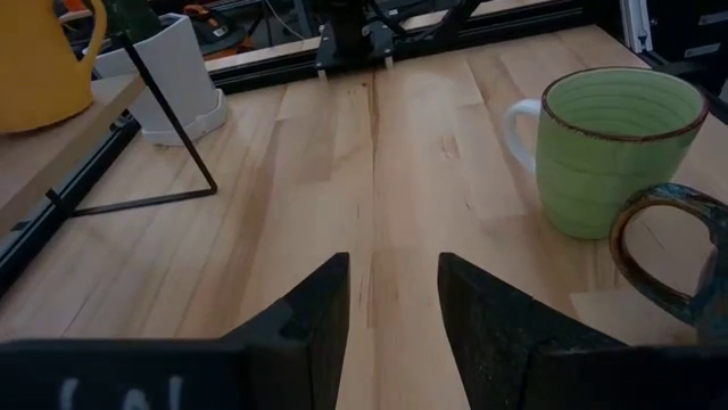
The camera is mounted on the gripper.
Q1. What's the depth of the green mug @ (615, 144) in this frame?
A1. Depth: 20.8 cm.

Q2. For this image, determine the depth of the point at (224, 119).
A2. The camera is 55.2 cm from the point at (224, 119).

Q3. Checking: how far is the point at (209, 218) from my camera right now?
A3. Estimated at 39.7 cm.

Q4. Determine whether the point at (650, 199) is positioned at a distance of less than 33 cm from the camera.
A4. Yes.

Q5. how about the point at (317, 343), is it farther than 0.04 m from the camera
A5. Yes.

